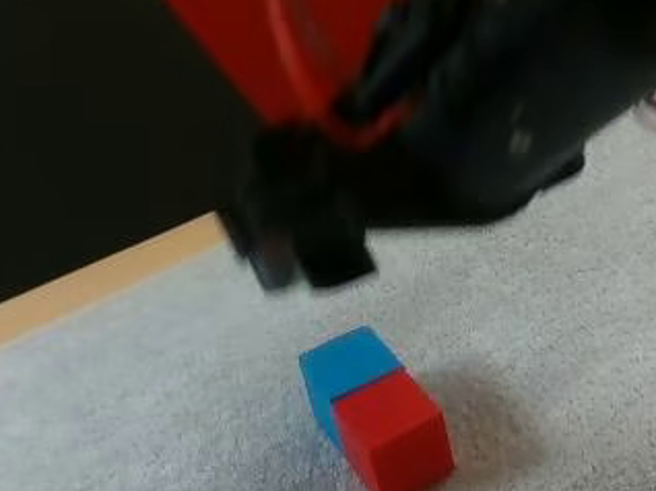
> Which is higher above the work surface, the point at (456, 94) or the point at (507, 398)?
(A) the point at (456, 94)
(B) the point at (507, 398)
A
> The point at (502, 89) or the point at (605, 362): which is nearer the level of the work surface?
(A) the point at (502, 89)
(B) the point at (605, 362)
B
